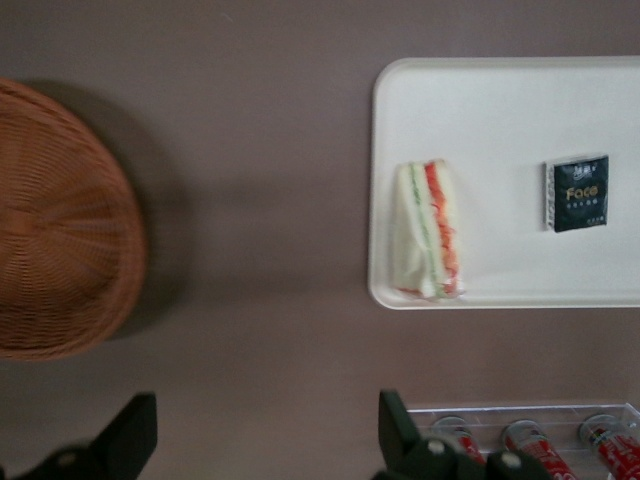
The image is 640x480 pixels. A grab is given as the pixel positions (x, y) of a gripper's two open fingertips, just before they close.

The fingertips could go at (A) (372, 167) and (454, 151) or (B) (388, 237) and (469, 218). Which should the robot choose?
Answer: B

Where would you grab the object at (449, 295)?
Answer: [[391, 262], [471, 258]]

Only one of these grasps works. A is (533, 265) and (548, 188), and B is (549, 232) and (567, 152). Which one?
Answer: B

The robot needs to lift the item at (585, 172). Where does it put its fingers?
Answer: [[531, 216], [612, 184]]

